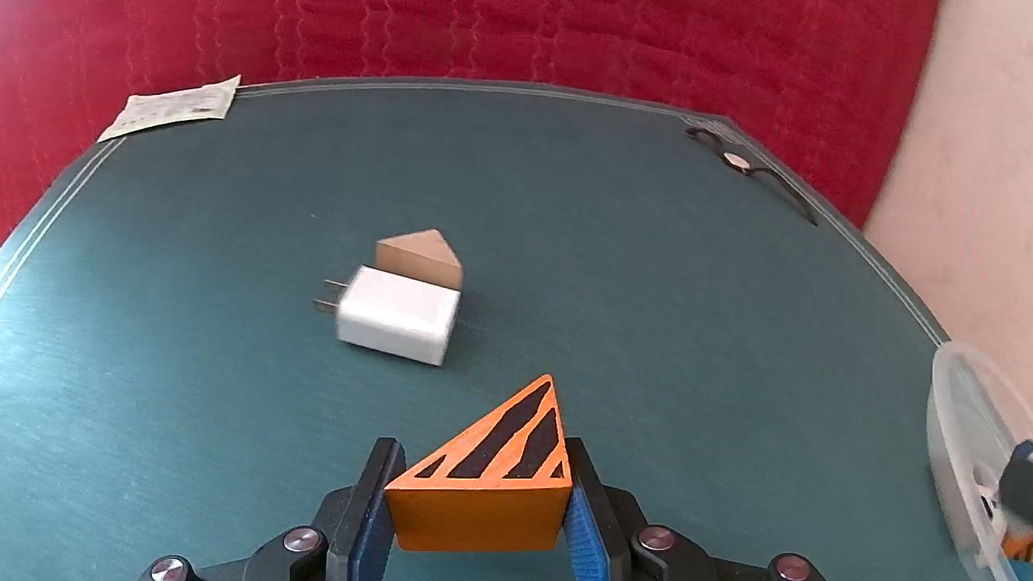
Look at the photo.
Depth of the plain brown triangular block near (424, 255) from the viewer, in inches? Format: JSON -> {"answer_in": 7.5}
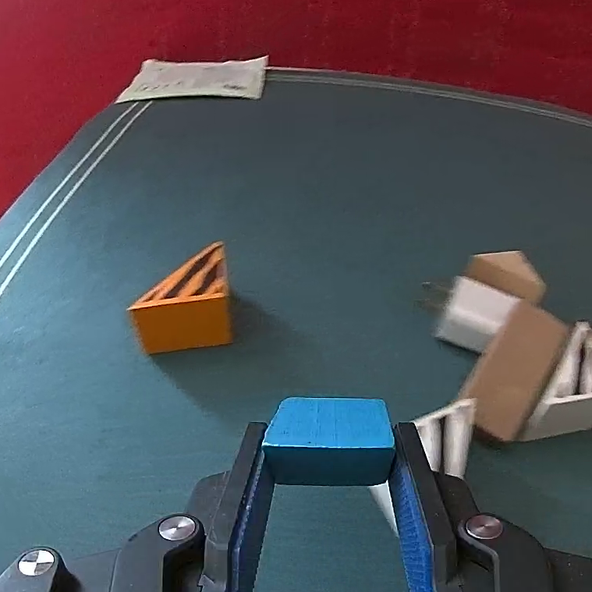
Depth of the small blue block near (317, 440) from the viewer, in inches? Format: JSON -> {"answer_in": 4.0}
